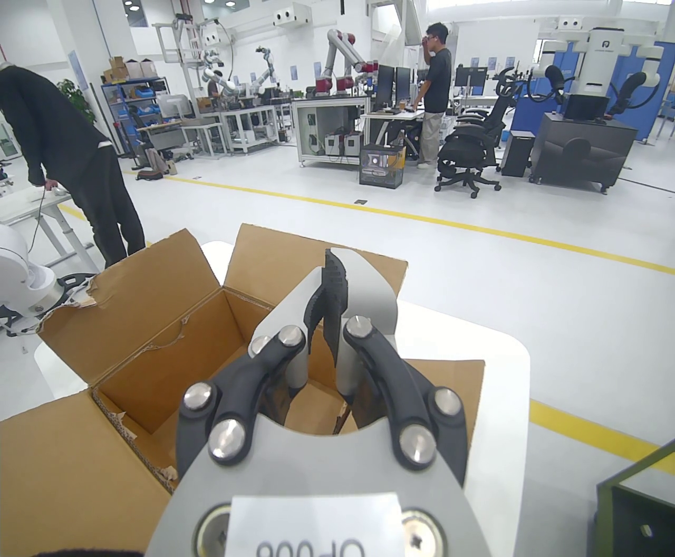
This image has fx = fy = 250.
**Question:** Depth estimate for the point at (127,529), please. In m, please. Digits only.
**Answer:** 0.2

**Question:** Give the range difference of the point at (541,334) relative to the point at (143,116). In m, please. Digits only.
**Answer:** -3.2

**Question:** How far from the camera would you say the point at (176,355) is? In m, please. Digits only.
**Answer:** 0.4

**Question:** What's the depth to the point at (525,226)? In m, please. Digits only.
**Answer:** 2.1

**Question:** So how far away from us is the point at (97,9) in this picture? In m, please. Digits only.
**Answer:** 3.5

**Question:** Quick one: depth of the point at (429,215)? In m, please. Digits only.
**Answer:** 2.3

